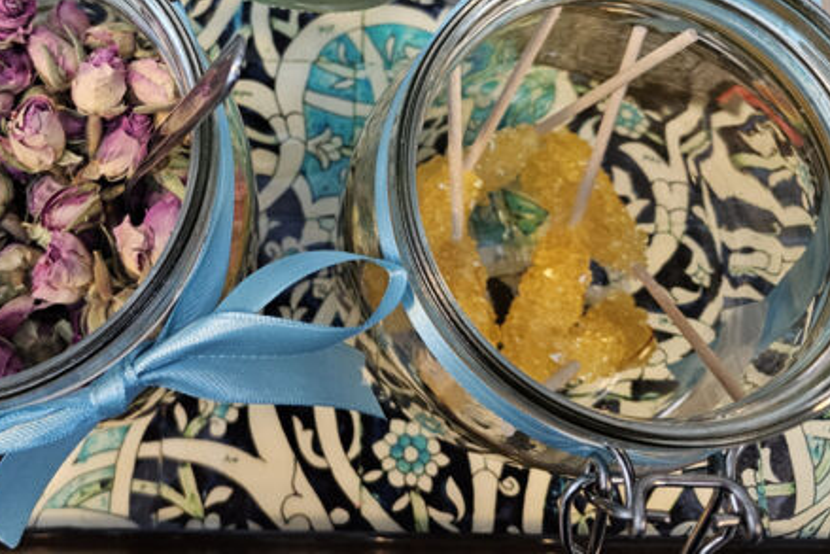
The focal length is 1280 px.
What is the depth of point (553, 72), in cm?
35.3
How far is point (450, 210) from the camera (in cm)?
30.4
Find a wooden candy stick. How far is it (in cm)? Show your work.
Location: (605, 127)
Endpoints: (571, 225), (639, 27)
Apparent span = √((639 - 571)² + (225 - 27)²) = 209 px
Real span ≈ 4.8 cm
Depth = focal length · real span / apparent span = 1280 · 4.8 / 209 = 29.4 cm
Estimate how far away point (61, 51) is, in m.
0.282
